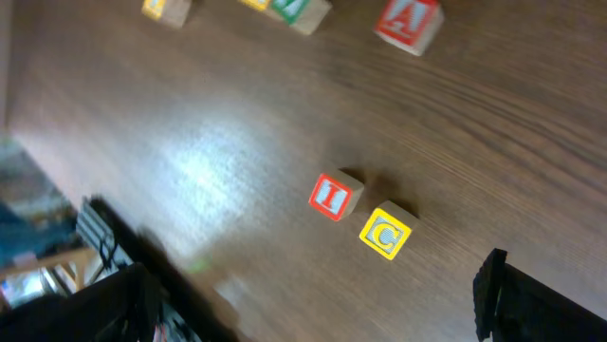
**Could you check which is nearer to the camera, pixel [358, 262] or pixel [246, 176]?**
Pixel [358, 262].

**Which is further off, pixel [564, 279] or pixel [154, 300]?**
Pixel [564, 279].

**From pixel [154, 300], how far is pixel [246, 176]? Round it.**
24 centimetres.

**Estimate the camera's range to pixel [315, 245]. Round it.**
29 centimetres.

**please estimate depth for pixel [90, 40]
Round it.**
45 centimetres.

